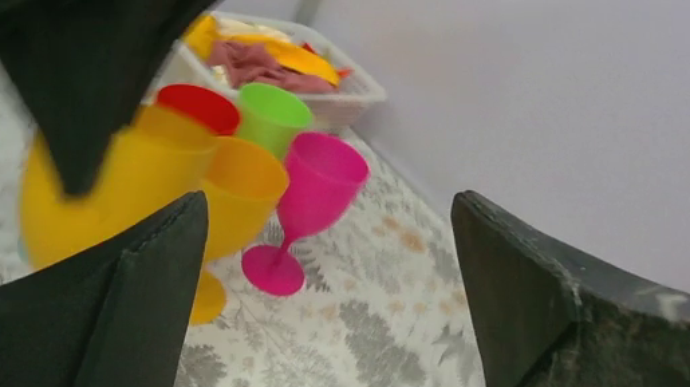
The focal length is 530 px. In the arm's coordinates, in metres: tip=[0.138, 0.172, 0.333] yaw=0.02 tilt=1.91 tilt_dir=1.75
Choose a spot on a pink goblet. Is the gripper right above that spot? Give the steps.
Pink goblet: pixel (308, 212)
Where the gripper would land: below the image
Offset right in the image: about 0.063 m
Offset up in the image: about 0.289 m
Image right, in the arm's axes = (cos(yaw), sin(yaw)) = (cos(0.02), sin(0.02)) = (1.000, 0.020)
Image up, in the arm's axes = (-sin(yaw), cos(yaw)) = (-0.020, 1.000)
Move = offset right * image right + offset up * image up = 0.063 * (1.000, 0.020) + 0.289 * (-0.020, 1.000) = (0.057, 0.290) m
Goal = tip + move = (0.138, 0.172) + (0.057, 0.290) = (0.195, 0.462) m
Length of the move = sqrt(0.057^2 + 0.290^2) = 0.296 m
Lined up (within 0.02 m)? 0.296 >= 0.02, so no
